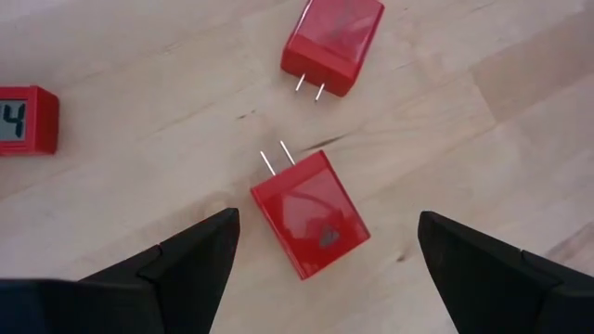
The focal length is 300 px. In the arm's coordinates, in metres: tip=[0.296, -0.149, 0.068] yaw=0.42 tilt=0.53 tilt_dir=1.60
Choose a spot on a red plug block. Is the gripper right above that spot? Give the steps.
Red plug block: pixel (309, 213)
Where the gripper would land: (299, 219)
Error right in the image ≈ 0.005 m
Error up in the image ≈ 0.003 m
Image right, in the arm's axes = (cos(yaw), sin(yaw)) = (cos(0.42), sin(0.42)) = (0.913, 0.408)
Image up, in the arm's axes = (-sin(yaw), cos(yaw)) = (-0.408, 0.913)
Move = error right × image right + error up × image up = 0.005 × (0.913, 0.408) + 0.003 × (-0.408, 0.913) = (0.003, 0.005) m
Goal = tip + move = (0.296, -0.149) + (0.003, 0.005) = (0.299, -0.144) m
Distance to move = √(0.003² + 0.005²) = 0.006 m
Lined up (within 0.02 m)? 0.006 < 0.02, so yes
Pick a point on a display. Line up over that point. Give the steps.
Display: pixel (26, 118)
Where the gripper would land: (299, 219)
Error right in the image ≈ -0.141 m
Error up in the image ≈ 0.053 m
Image right, in the arm's axes = (cos(yaw), sin(yaw)) = (cos(0.42), sin(0.42)) = (0.913, 0.408)
Image up, in the arm's axes = (-sin(yaw), cos(yaw)) = (-0.408, 0.913)
Move = error right × image right + error up × image up = -0.141 × (0.913, 0.408) + 0.053 × (-0.408, 0.913) = (-0.150, -0.009) m
Goal = tip + move = (0.296, -0.149) + (-0.150, -0.009) = (0.146, -0.158) m
Distance to move = √((-0.150)² + (-0.009)²) = 0.150 m
Lined up to begin with (within 0.02 m)? 0.150 ≥ 0.02, so no
